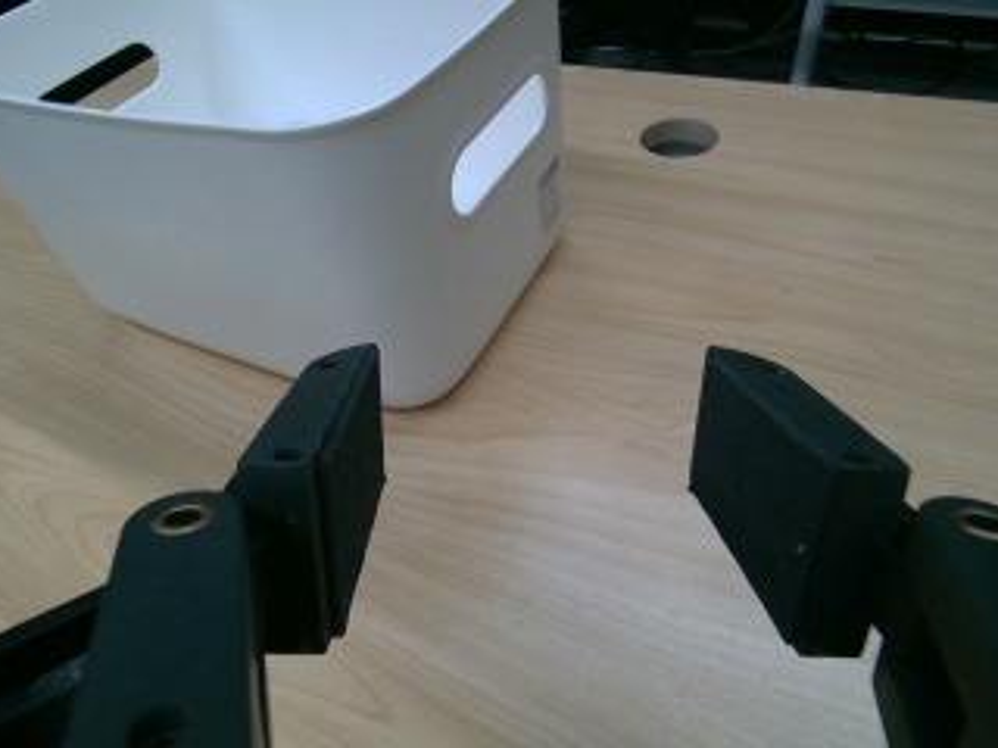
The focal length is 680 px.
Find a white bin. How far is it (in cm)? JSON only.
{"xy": [300, 210], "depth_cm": 22.7}
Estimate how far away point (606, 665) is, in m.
0.23
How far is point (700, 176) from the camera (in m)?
0.41
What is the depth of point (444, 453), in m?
0.30
